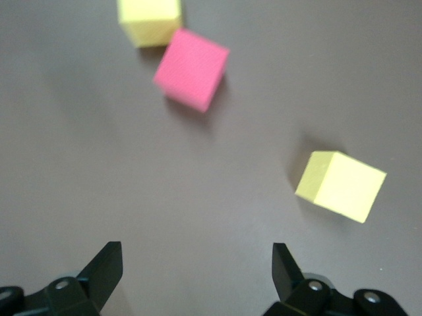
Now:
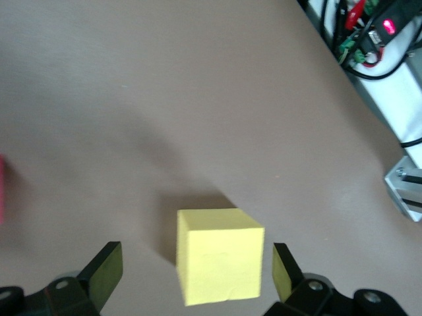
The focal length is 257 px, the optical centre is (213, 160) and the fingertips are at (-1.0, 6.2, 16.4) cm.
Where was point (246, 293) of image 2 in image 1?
[356, 216]
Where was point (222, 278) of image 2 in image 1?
[344, 196]
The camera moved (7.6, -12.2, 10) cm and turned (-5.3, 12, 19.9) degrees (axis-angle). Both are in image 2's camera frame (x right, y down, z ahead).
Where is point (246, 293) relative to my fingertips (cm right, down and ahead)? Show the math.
In image 1: (356, 216)
Lens distortion: small
Without the rotation = (356, 216) rotated by (5.3, -12, -19.9) degrees = (297, 150)
Disparity in y = 150 - 293 = -143 px
Pixels from centre = 150 - 160 = -10 px
Depth = (focal length * move down - pixels from centre * move ahead) / disparity = (257 * (-12.2) - (-10) * 10) / (-143) = (-3135.4 - (-100)) / (-143) = -3035.4 / (-143) = 21.2 cm
Right of the camera ~ 2.8 cm
Down from the camera ~ 11.1 cm
Offset = (right, down, depth) - fingertips = (2.8, 11.1, 21.2) - (-1.0, 6.2, 16.4) = (3.8, 4.9, 4.8) cm
Between the fingers? no
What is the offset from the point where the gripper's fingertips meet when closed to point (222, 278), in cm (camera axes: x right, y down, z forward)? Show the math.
In image 1: (344, 196)
Lens distortion: small
Without the rotation = (344, 196) rotated by (5.3, -12, -19.9) degrees = (283, 136)
Disparity in y = 136 - 278 = -142 px
Pixels from centre = 136 - 160 = -24 px
Depth = (focal length * move down - pixels from centre * move ahead) / disparity = (257 * (-12.2) - (-24) * 10) / (-142) = (-3135.4 - (-240)) / (-142) = -2895.4 / (-142) = 20.4 cm
Right of the camera = (x - centre x) * depth / focal length = (222 - 213) * 20.4 / 257 = 0.7 cm
Down from the camera = (y - centre y) * depth / focal length = (278 - 160) * 20.4 / 257 = 9.4 cm
Offset = (right, down, depth) - fingertips = (0.7, 9.4, 20.4) - (-1.0, 6.2, 16.4) = (1.7, 3.2, 4.0) cm
Between the fingers? no
